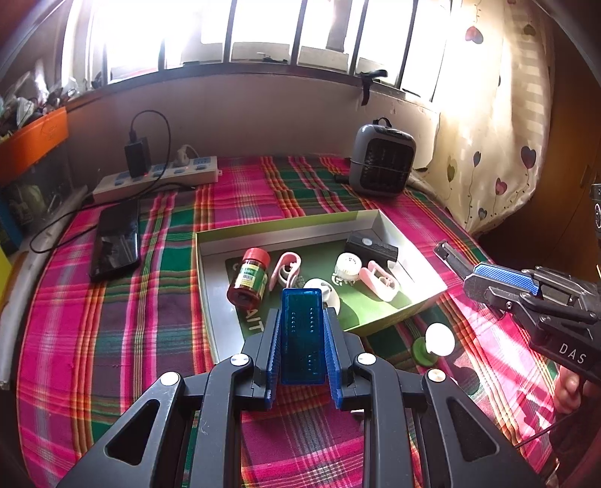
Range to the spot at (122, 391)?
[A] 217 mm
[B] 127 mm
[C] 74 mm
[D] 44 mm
[B]

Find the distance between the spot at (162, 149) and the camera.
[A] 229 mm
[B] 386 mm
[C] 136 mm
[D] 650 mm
[B]

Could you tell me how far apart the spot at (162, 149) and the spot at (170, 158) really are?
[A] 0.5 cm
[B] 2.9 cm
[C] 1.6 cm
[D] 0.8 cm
[B]

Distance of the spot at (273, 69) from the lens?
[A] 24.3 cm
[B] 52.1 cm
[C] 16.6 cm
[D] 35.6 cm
[D]

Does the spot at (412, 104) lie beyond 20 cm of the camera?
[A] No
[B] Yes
[B]

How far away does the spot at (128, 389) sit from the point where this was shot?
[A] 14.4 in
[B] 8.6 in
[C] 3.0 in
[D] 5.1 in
[D]

